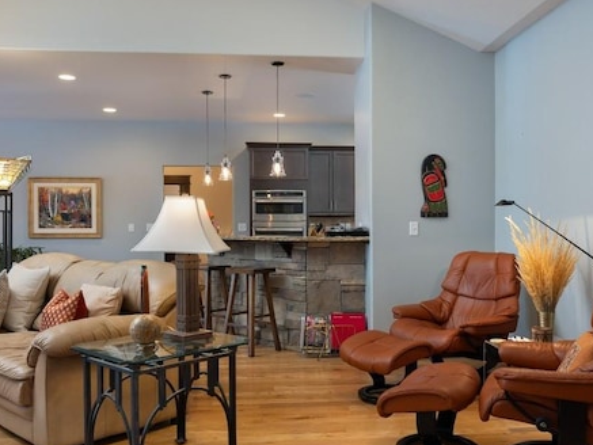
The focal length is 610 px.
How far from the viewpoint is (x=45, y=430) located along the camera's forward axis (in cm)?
308

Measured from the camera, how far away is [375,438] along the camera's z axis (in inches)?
130

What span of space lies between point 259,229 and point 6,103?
3.50m

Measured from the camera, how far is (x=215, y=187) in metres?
10.8

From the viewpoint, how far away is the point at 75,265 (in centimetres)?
459

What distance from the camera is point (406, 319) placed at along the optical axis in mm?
4306

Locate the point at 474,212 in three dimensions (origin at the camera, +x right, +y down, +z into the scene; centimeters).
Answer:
(151, -9, 511)

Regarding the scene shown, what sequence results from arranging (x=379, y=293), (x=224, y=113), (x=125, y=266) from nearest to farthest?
(x=125, y=266), (x=379, y=293), (x=224, y=113)

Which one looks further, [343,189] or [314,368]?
[343,189]

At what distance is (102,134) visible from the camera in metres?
8.58

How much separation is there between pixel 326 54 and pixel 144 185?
13.9ft

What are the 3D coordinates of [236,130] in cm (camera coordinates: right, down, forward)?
(-85, -132, 876)

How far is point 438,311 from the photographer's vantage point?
14.7 ft

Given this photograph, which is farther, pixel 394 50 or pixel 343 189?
pixel 343 189

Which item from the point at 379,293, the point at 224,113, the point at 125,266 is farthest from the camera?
the point at 224,113

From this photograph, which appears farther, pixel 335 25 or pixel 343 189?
pixel 343 189

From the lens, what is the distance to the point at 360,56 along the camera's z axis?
5.19 m

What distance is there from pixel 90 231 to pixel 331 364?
484 centimetres

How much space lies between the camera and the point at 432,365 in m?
3.32

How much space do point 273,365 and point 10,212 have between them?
8.26 feet

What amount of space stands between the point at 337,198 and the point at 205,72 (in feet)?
10.9

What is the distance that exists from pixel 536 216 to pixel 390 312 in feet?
4.60

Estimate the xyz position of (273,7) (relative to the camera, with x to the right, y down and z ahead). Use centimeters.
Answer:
(-19, -181, 513)
